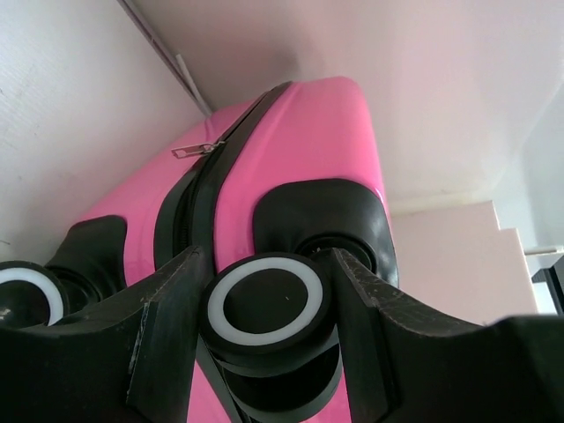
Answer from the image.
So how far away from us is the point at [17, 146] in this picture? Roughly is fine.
23 centimetres from the camera.
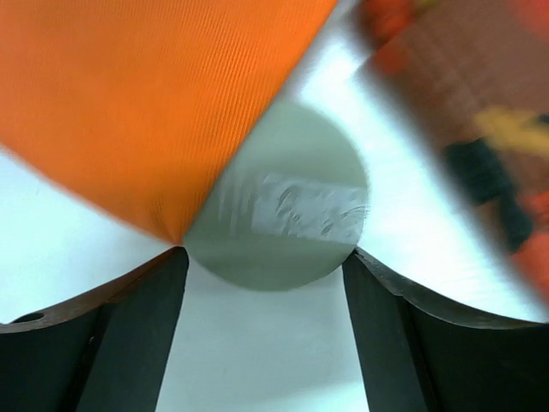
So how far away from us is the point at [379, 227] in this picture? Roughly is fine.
16 centimetres from the camera.
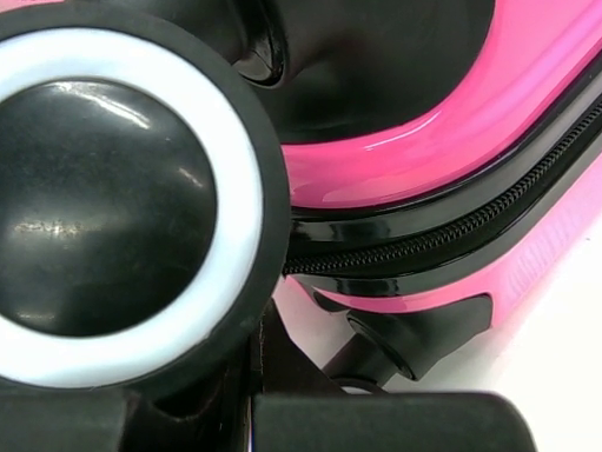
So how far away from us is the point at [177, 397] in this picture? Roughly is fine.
7 centimetres from the camera.
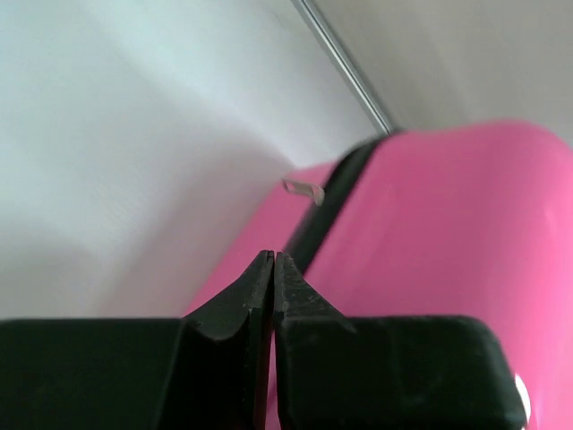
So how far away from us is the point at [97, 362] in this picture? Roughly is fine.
3 centimetres from the camera.
